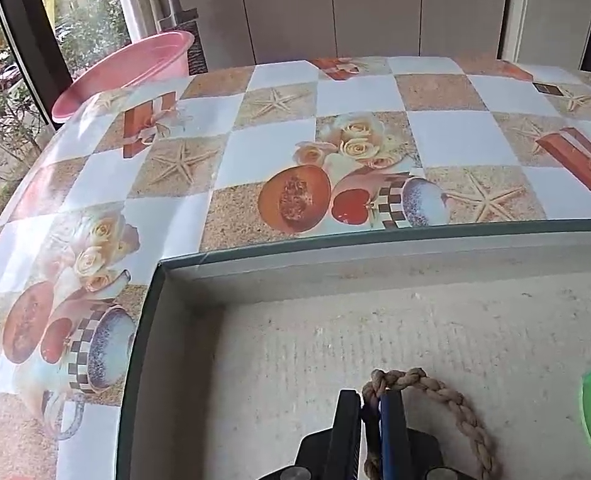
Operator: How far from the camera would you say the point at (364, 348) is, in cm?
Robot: 14.6
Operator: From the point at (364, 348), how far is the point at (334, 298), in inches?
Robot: 1.0
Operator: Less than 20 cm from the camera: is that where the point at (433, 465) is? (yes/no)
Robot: Yes.
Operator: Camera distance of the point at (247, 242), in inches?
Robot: 7.9
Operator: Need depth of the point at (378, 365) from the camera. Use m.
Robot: 0.140
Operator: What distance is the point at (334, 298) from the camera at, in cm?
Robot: 16.2
